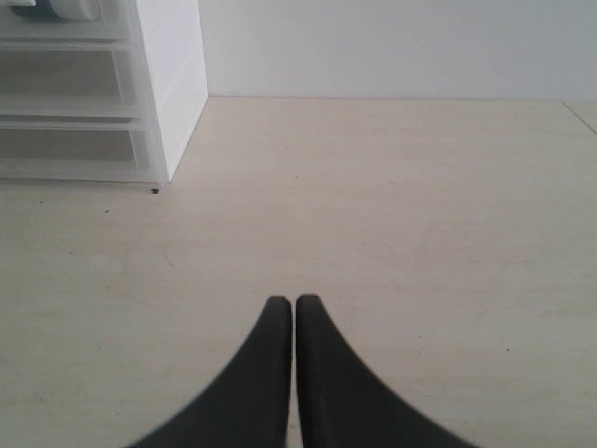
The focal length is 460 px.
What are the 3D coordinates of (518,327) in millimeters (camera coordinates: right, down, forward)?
(159, 88, 333)

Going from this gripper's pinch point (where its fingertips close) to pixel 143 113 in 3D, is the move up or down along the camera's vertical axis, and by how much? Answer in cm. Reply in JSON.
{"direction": "up", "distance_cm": 11.7}

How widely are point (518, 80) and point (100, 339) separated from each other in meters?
0.615

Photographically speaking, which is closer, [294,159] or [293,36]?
[294,159]

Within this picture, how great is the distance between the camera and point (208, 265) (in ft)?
1.262

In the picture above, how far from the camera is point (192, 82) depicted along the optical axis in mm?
575

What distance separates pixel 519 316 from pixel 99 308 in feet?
1.021

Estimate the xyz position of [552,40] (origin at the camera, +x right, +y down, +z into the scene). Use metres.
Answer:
(0.339, -0.217, 0.615)

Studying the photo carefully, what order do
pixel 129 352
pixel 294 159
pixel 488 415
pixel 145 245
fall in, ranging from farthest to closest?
pixel 294 159
pixel 145 245
pixel 129 352
pixel 488 415

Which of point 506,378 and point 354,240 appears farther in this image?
point 354,240

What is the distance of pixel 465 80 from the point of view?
65.3cm

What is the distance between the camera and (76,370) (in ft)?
0.992

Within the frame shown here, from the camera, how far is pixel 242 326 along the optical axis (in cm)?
33.2

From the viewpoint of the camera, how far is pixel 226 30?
62.0 cm

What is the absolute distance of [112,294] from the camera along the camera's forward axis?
0.358 meters

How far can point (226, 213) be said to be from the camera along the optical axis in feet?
1.459

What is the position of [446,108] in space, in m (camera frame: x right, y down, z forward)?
(0.210, -0.134, 0.649)

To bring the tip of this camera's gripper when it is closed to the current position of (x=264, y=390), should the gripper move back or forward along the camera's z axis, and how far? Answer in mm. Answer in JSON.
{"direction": "back", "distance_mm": 46}

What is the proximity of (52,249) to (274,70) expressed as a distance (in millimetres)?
383

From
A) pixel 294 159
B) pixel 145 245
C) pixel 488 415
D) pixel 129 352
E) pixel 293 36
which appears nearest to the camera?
pixel 488 415

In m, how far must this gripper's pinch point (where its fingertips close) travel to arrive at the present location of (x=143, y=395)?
0.212

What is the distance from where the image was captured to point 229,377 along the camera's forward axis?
79mm

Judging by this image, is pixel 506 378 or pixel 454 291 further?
pixel 454 291

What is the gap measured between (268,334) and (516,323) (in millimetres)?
299

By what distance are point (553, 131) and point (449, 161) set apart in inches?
6.83

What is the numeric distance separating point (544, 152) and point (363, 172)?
0.730ft

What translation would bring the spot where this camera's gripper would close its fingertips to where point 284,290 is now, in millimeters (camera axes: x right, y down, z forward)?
(-10, 36, 241)
